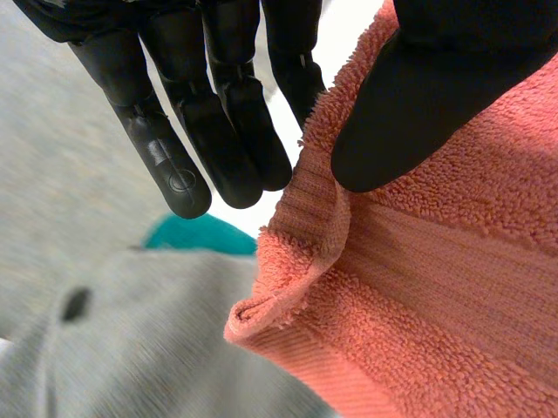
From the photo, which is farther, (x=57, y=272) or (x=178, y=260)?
(x=57, y=272)

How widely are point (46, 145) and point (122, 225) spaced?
16.2 centimetres

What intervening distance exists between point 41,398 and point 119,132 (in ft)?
1.377

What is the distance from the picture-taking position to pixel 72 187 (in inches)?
20.95

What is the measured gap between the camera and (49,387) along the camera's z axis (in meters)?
0.219

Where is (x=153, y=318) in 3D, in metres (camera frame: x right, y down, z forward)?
(-0.074, 0.063, 0.200)

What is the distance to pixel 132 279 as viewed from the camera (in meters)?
0.256

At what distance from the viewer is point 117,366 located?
0.584 feet

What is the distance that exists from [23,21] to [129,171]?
0.789 feet

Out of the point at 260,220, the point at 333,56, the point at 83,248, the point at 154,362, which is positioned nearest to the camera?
the point at 154,362

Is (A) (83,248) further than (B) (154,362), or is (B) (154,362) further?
(A) (83,248)

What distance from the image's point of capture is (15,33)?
467mm

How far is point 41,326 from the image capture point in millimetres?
270

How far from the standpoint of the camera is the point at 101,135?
1.747 feet

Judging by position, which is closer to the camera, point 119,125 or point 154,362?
point 154,362

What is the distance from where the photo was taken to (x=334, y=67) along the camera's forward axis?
1.449 ft

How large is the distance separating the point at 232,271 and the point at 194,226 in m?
0.086

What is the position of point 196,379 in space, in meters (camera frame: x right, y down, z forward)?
(-0.042, 0.085, 0.171)

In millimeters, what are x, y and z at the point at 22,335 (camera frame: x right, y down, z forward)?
(-200, 96, 264)

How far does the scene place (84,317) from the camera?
25.1cm

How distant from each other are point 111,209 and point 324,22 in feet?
1.601

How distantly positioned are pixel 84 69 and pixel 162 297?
0.448 meters

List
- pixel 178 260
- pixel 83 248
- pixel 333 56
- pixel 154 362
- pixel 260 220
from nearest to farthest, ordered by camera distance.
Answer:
pixel 154 362 → pixel 178 260 → pixel 260 220 → pixel 333 56 → pixel 83 248
